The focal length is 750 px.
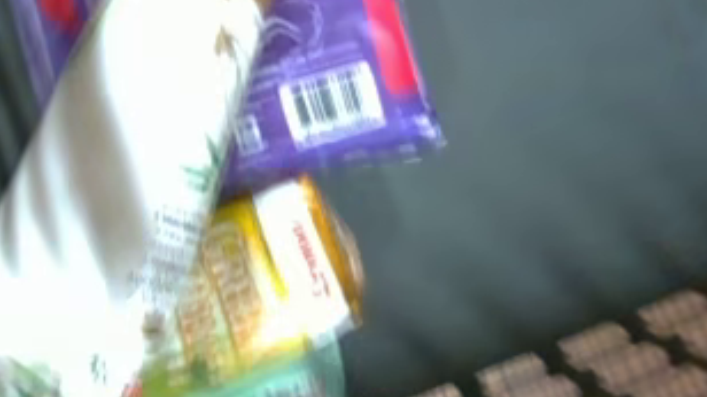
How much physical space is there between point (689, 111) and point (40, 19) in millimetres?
272

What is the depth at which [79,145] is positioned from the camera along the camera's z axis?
20.3cm

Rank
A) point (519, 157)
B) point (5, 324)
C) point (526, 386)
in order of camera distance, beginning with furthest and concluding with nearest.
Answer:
point (519, 157) > point (526, 386) > point (5, 324)

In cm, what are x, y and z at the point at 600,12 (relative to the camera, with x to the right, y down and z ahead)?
(10.2, -7.9, 34.1)

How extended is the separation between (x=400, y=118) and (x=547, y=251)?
0.11 metres

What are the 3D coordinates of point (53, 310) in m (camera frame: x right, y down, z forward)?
(-0.084, 0.032, 0.197)

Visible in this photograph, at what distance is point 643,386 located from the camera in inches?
11.21

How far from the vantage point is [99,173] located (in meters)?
0.20

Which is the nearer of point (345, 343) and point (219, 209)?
point (219, 209)

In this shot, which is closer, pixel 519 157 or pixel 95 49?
pixel 95 49

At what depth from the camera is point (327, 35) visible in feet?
0.84

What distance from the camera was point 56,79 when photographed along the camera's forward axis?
0.777 feet

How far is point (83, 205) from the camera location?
202mm

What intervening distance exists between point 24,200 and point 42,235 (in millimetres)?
13

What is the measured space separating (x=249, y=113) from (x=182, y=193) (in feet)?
0.17

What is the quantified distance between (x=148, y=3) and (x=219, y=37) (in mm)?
22

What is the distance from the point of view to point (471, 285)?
329 millimetres

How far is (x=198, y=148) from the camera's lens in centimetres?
21.2

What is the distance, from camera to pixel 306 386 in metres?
0.29

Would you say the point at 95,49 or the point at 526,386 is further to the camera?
the point at 526,386

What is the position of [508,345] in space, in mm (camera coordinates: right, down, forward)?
(64, 63, 331)

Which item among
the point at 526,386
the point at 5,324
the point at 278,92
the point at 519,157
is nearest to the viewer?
the point at 5,324

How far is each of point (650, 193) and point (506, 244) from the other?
6.7 centimetres
